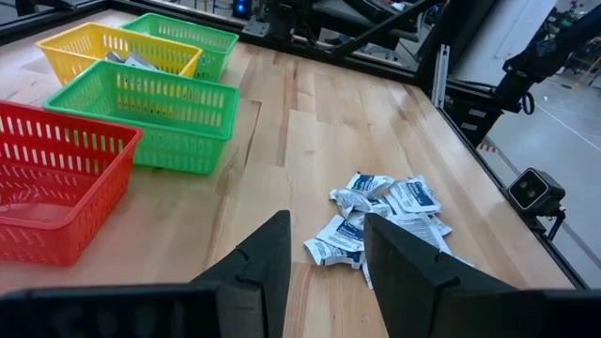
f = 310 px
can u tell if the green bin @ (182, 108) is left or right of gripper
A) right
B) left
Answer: B)
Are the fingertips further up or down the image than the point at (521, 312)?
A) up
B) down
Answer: A)
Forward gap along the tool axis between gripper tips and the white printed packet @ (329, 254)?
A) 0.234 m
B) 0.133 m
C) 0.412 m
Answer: B)
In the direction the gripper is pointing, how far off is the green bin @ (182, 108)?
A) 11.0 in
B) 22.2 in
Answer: A)
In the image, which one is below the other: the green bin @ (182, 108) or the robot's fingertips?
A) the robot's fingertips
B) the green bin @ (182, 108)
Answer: A)
